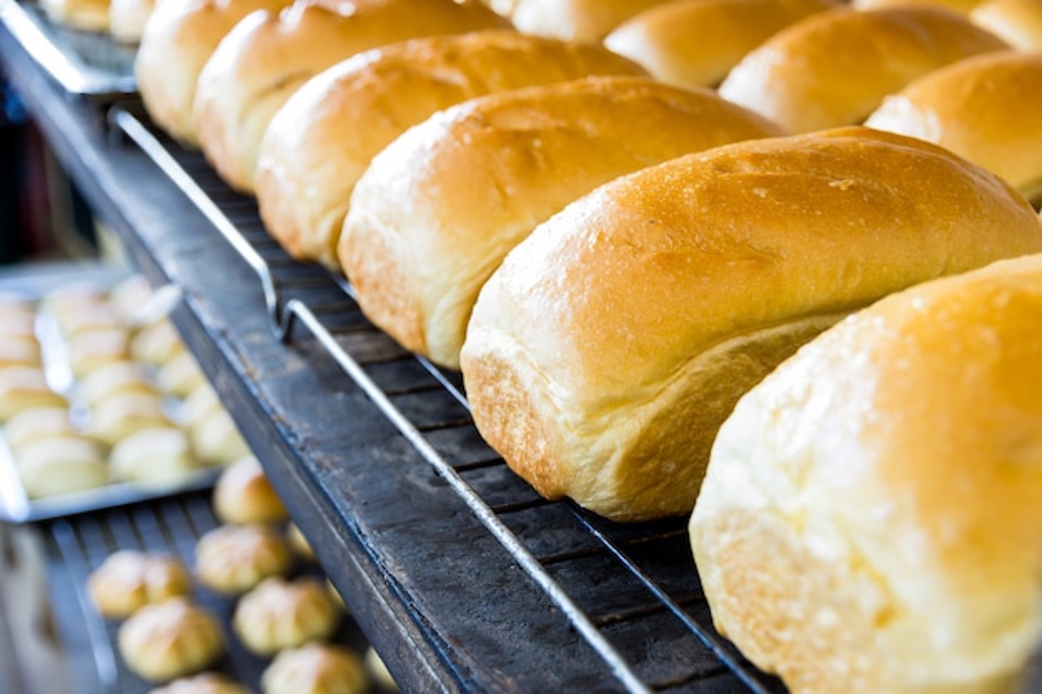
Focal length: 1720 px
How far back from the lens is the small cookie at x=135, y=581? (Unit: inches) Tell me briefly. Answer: 40.0 inches or so.
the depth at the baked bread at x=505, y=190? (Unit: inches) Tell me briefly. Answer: 28.4 inches from the camera.
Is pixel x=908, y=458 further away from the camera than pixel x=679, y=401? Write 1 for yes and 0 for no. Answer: 0
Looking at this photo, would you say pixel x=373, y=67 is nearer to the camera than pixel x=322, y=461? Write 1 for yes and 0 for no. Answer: 0
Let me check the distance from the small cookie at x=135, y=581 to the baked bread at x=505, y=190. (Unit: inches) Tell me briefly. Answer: It's about 16.6 inches.
